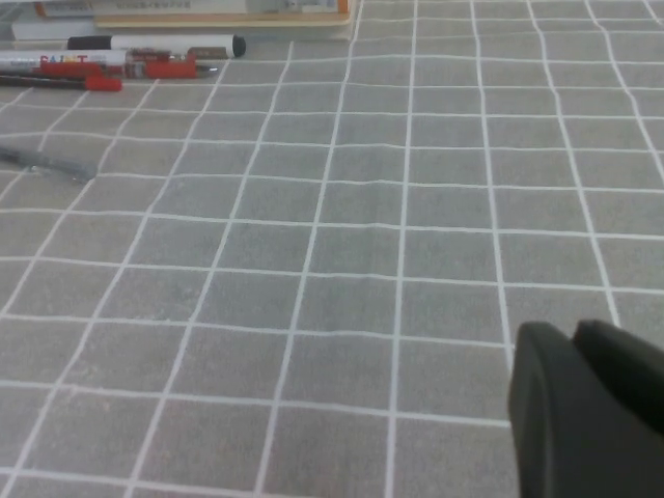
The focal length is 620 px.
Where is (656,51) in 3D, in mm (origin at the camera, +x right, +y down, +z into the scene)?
(214, -132, 406)

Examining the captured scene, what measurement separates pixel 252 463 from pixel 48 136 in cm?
25.3

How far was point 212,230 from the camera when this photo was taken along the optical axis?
298mm

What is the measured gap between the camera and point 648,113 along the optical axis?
1.160 ft

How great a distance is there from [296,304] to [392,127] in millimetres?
144

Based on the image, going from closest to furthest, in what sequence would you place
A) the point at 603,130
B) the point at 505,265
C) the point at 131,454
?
the point at 131,454
the point at 505,265
the point at 603,130

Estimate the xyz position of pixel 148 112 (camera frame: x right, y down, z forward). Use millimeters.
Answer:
(-107, -88, 385)

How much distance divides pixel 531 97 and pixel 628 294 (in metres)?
0.159

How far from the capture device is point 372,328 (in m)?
0.250

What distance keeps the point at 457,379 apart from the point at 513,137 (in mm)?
165

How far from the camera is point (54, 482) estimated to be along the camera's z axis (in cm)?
21.0

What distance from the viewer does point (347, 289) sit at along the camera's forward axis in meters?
0.266

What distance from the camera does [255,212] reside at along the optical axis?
30.6cm

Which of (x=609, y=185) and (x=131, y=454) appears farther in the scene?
(x=609, y=185)

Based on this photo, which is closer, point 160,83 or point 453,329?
point 453,329

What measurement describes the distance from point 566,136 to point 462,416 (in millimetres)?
189

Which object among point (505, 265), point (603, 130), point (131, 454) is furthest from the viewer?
point (603, 130)

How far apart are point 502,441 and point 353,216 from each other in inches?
5.04

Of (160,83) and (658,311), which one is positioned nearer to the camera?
(658,311)

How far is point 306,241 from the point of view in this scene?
289 mm

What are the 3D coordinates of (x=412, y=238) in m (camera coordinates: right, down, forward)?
(0.041, -0.008, 0.288)

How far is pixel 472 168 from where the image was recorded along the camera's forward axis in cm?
32.4

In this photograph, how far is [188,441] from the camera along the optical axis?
0.218 m
